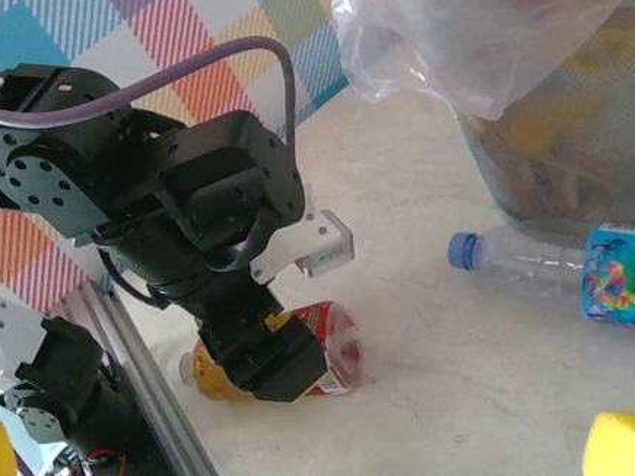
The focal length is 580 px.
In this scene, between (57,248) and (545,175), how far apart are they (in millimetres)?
631

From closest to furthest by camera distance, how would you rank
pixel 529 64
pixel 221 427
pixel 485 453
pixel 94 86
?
pixel 94 86
pixel 529 64
pixel 485 453
pixel 221 427

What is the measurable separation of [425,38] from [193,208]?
0.558 feet

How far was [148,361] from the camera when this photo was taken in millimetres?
631

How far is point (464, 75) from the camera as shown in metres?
0.346

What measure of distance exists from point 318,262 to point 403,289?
150 mm

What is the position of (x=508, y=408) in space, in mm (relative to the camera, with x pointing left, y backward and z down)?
(-137, -420, 122)

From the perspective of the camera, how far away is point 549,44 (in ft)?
1.057

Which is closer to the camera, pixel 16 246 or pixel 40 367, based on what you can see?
pixel 40 367

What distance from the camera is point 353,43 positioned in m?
0.409

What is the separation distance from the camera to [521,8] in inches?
12.28

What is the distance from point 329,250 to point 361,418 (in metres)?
0.149

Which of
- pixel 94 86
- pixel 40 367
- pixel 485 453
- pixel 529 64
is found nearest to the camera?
pixel 94 86

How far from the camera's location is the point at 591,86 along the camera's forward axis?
1.182ft

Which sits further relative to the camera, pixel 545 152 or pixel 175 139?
pixel 545 152

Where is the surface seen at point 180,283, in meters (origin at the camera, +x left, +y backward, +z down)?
(0.085, -0.353, 0.028)

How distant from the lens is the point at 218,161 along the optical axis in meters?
0.291

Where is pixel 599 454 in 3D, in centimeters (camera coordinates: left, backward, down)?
(-4.5, -9.3, 3.4)

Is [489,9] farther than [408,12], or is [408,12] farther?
[408,12]

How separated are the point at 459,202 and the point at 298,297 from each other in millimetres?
190

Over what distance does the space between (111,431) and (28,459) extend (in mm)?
162

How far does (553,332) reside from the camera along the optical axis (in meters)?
0.444

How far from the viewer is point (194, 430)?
53.3 cm
